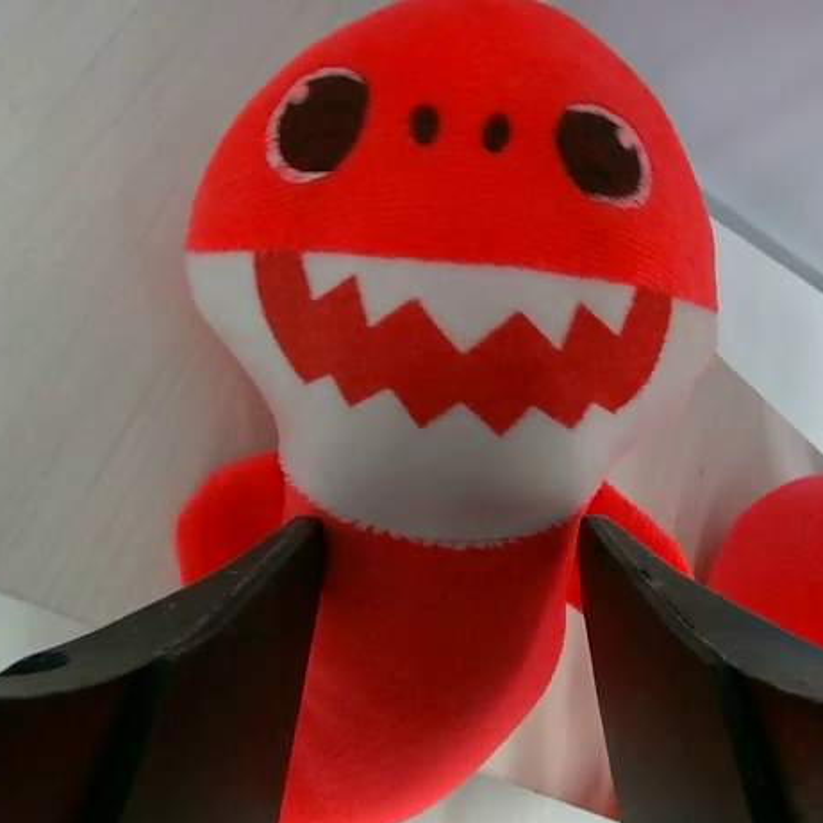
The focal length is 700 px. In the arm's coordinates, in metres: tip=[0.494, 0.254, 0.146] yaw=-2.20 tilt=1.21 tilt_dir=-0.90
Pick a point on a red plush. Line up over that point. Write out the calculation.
Red plush: at (452, 232)
Spot straight below the gripper: (448, 529)
Offset right in the picture ≈ -0.024 m
Offset up in the picture ≈ 0.045 m
Picture right, in the arm's axes = (cos(yaw), sin(yaw)) = (cos(-2.20), sin(-2.20)) = (-0.589, -0.808)
Picture up, in the arm's axes = (-sin(yaw), cos(yaw)) = (0.808, -0.589)
Move = offset right × picture right + offset up × picture up = -0.024 × (-0.589, -0.808) + 0.045 × (0.808, -0.589) = (0.050, -0.007) m
New position = tip + move = (0.494, 0.254) + (0.050, -0.007) = (0.544, 0.247) m
Distance to move = √(0.050² + (-0.007)²) = 0.050 m
Lined up already (within 0.02 m)? 0.050 ≥ 0.02, so no
